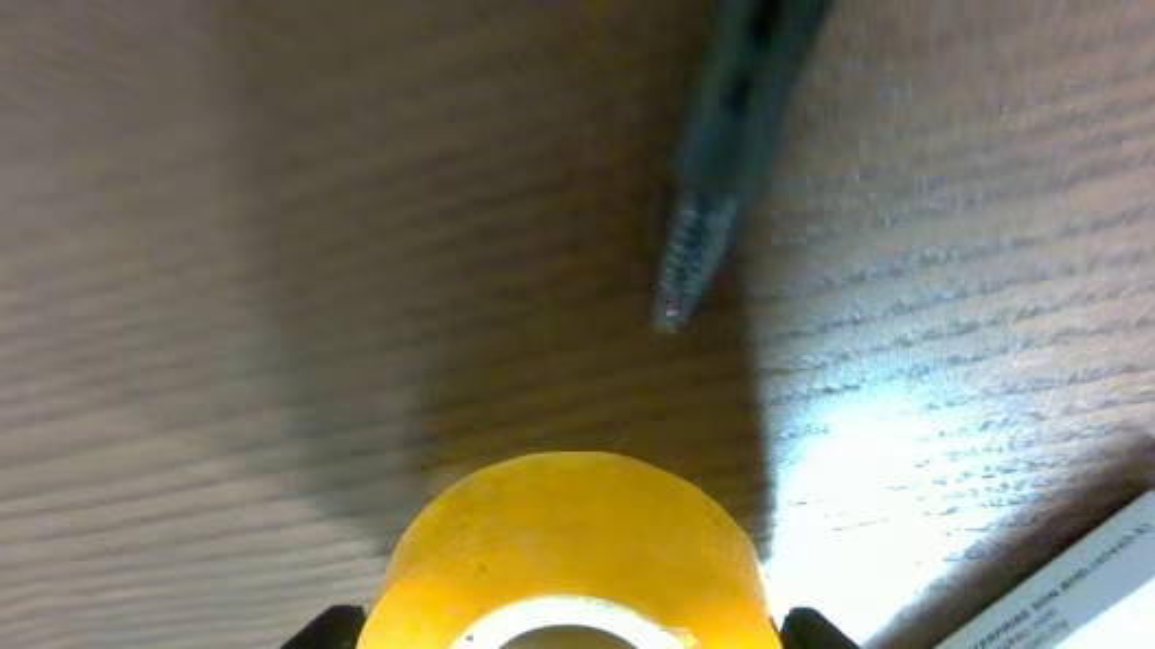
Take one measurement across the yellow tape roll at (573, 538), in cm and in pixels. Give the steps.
Real span: about 4.5 cm
Edges: (369, 621), (770, 621)
Span in pixels = 770 - 369 = 401 px
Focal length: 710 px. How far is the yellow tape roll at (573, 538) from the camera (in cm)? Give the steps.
Depth = focal length * real span / span in pixels = 710 * 4.5 / 401 = 8.0 cm
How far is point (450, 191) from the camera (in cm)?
8.6
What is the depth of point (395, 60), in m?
0.080
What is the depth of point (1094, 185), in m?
0.079
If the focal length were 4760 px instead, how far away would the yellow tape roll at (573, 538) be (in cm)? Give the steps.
Depth = focal length * real span / span in pixels = 4760 * 4.5 / 401 = 53.4 cm
